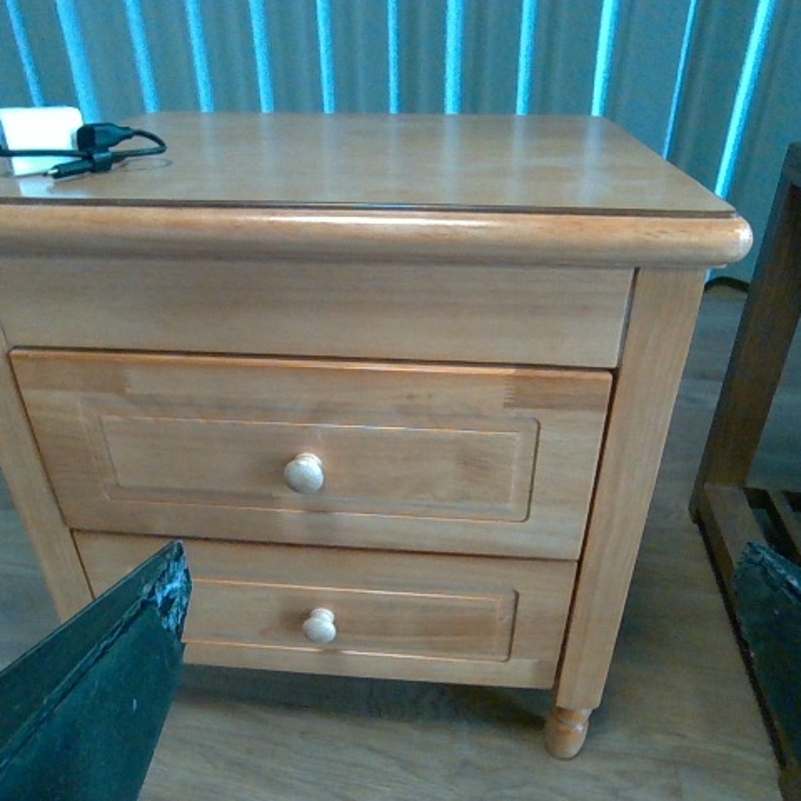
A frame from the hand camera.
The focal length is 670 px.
1. how much further forward from the jaw tips to the charger located at (40, 132)
35.3 centimeters
2. Check whether the pale round knob located at (304, 473) lies right of the TCP.
No
3. In the approach direction, what's the distance between the fingertips and the pale round knob located at (304, 473)?
26.9 centimeters
4. Find the left/right offset of the charger located at (40, 132) relative to the tips of the gripper.
Left by 22.5 centimeters
